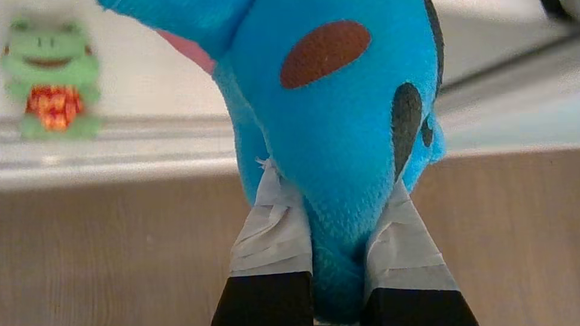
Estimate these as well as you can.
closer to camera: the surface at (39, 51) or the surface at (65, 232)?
the surface at (39, 51)
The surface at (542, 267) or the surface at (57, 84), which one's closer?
the surface at (57, 84)
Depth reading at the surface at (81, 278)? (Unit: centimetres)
about 66.5 cm
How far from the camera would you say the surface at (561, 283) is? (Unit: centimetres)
about 120.3 cm
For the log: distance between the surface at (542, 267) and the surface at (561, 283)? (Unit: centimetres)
about 9.2 cm
